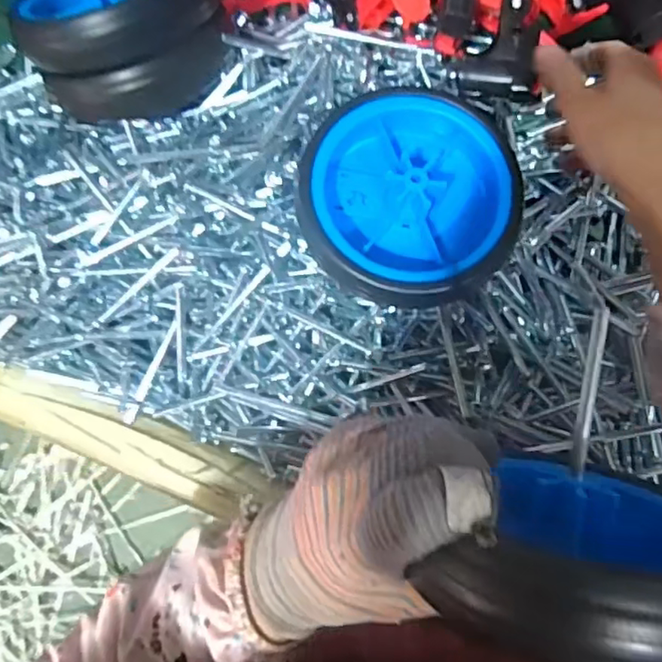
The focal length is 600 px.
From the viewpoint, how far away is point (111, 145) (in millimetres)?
455

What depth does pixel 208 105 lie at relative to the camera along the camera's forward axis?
0.43 meters

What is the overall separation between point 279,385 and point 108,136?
223 mm

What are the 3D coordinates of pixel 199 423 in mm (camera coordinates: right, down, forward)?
(-87, 62, 431)

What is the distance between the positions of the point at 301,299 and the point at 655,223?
0.22 metres

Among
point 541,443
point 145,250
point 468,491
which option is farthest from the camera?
point 145,250

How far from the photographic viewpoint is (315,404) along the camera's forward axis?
1.364 feet

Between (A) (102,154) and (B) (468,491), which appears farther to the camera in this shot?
(A) (102,154)

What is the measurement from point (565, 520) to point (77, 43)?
39.0cm

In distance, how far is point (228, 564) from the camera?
288 millimetres

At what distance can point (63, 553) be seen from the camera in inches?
44.25

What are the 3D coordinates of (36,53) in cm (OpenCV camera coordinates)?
(-18.1, -17.6, 39.3)

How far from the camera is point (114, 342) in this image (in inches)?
17.40

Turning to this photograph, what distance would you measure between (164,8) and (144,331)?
215 mm

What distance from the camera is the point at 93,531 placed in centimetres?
113.2

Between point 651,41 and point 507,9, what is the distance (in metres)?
0.11

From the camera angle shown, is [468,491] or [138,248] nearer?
[468,491]

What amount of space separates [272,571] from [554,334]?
0.23 metres

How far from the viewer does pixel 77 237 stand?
0.44 meters

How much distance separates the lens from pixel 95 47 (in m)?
0.39

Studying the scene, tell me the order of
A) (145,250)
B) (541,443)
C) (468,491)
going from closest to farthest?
(468,491) < (541,443) < (145,250)

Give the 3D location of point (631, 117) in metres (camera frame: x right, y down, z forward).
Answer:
(0.167, -0.118, 0.309)

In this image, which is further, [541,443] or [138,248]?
[138,248]
